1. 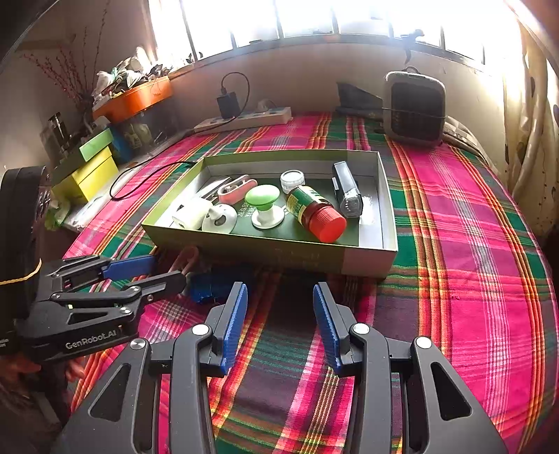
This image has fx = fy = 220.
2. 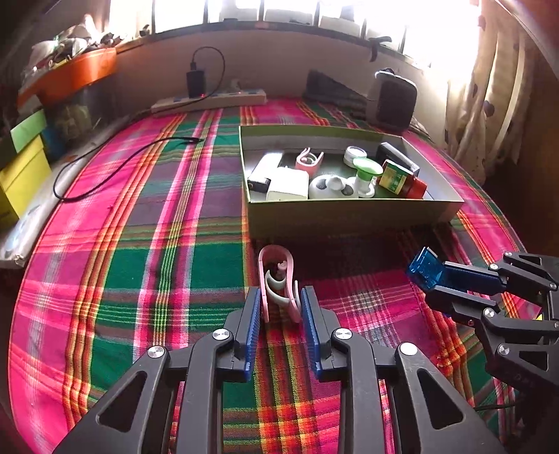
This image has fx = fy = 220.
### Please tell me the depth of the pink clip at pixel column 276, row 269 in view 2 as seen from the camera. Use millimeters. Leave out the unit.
141

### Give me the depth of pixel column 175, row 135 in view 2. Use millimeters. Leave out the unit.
284

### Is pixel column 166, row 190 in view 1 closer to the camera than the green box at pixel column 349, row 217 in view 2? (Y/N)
N

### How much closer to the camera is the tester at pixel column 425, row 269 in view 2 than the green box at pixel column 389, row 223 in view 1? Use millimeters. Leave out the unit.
36

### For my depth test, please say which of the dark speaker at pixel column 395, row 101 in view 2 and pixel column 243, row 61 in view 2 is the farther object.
pixel column 243, row 61 in view 2

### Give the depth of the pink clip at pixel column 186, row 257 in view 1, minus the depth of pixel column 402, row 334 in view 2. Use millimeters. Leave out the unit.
62

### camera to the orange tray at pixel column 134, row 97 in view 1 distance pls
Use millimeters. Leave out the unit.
402

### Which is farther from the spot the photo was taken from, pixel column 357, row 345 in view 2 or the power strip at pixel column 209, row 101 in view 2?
power strip at pixel column 209, row 101 in view 2

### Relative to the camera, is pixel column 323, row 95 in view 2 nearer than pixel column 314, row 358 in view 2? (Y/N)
N

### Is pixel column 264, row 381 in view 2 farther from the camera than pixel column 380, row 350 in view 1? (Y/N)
Y

